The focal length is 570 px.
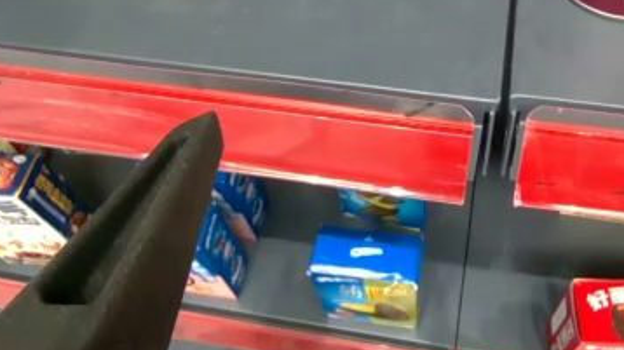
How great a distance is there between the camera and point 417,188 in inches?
10.11

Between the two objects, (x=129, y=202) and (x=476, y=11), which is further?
(x=476, y=11)

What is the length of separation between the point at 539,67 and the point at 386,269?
0.304 m

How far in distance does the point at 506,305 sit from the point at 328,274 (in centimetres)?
22.1

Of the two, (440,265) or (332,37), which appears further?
(440,265)

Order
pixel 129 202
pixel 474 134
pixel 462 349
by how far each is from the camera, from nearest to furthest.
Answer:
pixel 129 202 < pixel 474 134 < pixel 462 349

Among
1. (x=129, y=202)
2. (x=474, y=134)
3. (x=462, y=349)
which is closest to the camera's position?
(x=129, y=202)

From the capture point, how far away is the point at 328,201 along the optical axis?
2.300 ft

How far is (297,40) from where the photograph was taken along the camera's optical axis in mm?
267

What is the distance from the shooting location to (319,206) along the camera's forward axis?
700mm

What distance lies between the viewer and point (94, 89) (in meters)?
0.281

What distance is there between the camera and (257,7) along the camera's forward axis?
282 mm

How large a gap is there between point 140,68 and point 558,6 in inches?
7.73

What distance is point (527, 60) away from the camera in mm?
238

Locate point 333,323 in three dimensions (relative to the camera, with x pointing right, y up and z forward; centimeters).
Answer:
(2.5, -16.0, 62.8)

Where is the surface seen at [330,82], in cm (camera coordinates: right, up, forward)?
(0.8, 4.1, 25.1)

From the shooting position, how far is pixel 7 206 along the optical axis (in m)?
0.618

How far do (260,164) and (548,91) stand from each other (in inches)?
5.35

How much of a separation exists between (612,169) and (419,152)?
8.2 cm

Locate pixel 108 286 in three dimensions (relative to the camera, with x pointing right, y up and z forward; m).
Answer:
(-0.027, -0.015, 0.085)

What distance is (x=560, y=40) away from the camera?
0.241m

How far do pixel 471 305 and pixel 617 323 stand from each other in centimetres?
17.3

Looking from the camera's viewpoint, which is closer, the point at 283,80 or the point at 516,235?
the point at 283,80
